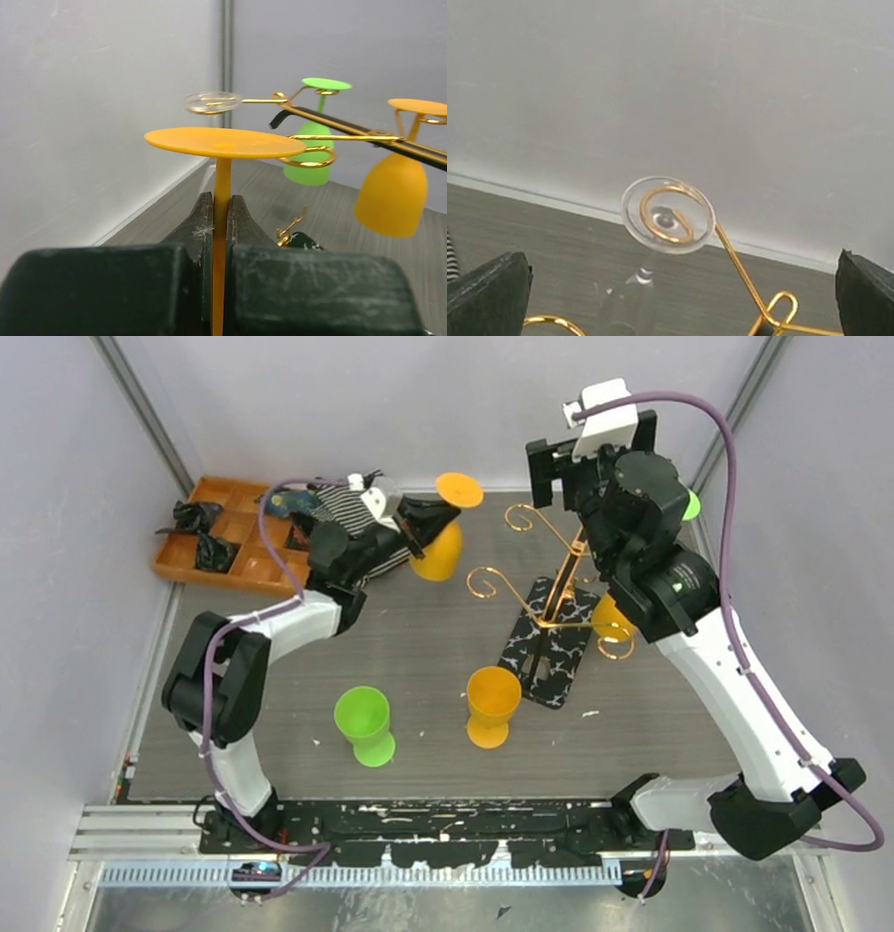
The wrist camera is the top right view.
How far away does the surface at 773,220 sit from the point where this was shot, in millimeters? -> That's 745 millimeters.
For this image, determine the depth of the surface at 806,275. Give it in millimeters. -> About 752 millimeters.
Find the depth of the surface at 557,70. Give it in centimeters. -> I'd estimate 62.1 centimeters.
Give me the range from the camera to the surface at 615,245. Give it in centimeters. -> Roughly 71.8 centimeters from the viewpoint.
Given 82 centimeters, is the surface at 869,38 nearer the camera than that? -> yes
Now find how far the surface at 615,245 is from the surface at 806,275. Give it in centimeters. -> Looks like 26.8 centimeters.
